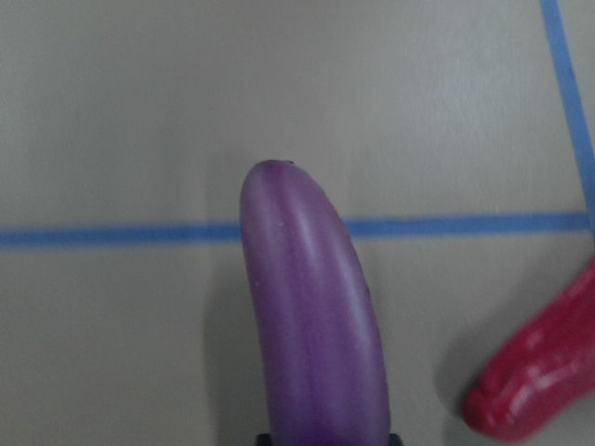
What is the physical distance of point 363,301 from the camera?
0.137m

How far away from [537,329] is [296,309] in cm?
13.3

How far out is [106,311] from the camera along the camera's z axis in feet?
0.717

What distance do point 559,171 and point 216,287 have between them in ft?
0.615

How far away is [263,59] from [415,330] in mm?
170

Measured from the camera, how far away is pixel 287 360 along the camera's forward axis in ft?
0.442

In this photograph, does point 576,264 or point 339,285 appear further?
point 576,264

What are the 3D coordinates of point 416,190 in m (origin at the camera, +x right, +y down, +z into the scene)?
(0.062, -0.018, 0.226)

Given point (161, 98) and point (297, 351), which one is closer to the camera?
point (297, 351)

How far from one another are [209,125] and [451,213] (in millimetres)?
138

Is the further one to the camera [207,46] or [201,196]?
[207,46]

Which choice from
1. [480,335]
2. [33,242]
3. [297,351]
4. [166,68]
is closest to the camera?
[297,351]

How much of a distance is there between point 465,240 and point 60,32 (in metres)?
0.263

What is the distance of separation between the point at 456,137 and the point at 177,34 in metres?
0.171

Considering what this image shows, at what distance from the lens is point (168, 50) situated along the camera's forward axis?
0.829 feet

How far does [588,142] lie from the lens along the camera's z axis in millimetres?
227

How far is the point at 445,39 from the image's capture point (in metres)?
0.247

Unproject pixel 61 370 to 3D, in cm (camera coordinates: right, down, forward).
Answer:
(-11.7, 7.2, 21.4)

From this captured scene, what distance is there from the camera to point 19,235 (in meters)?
0.230

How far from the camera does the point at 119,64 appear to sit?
0.252 meters

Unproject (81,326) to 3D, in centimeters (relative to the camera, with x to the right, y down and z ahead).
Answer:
(-10.9, 5.1, 21.8)

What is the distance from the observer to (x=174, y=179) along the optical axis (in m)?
0.233

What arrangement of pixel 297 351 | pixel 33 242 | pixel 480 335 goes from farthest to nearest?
pixel 33 242, pixel 480 335, pixel 297 351
